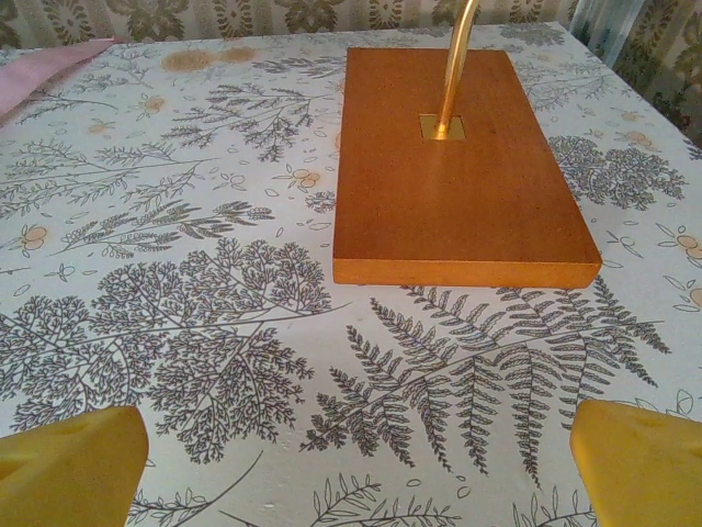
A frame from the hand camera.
Is the gold stem seen at column 455, row 66 positioned to the left or right of the gripper in this frame?
Options: left | right
right

Please find the distance between the slab seen at column 461, row 187 and the gripper's fingertips.
Options: 388 mm | 158 mm | 248 mm | 608 mm
158 mm

what depth is the gold stem seen at column 455, row 66 at
Options: 158 mm | 317 mm | 450 mm | 223 mm
223 mm

